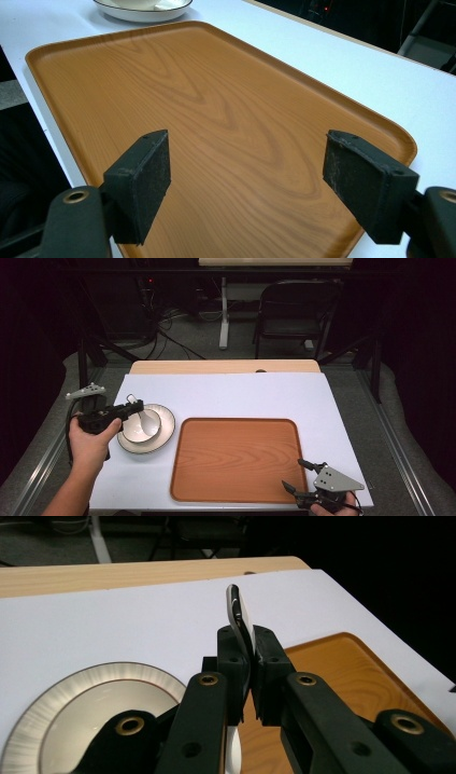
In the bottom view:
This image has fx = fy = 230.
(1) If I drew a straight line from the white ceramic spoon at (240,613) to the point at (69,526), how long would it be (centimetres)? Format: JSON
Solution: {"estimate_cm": 199.1}
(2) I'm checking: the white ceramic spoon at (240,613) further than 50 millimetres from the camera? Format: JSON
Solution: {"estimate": true}
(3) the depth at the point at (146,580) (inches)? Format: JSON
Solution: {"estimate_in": 18.5}
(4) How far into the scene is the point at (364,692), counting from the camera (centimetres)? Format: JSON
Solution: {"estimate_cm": 40.7}
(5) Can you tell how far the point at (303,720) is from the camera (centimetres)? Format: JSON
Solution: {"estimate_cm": 6.4}
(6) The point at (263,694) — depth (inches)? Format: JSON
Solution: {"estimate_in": 3.4}
